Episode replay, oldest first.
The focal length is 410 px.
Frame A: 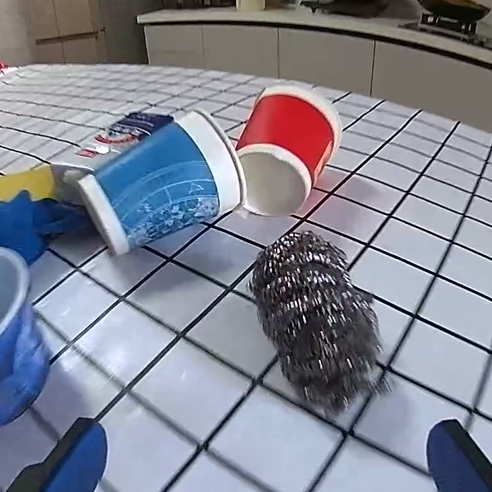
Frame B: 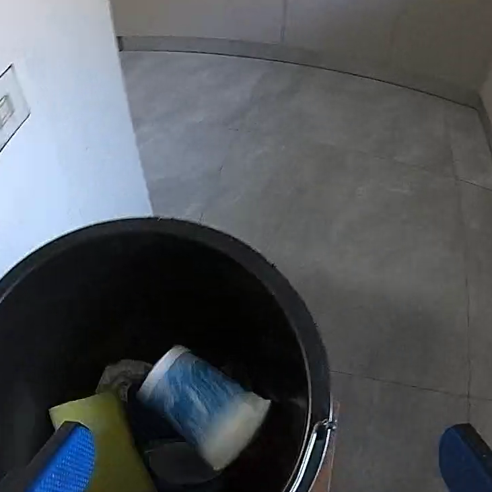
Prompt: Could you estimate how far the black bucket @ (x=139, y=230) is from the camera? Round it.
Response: Roughly 27cm from the viewpoint.

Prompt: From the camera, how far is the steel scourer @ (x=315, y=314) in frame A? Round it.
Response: Roughly 16cm from the viewpoint.

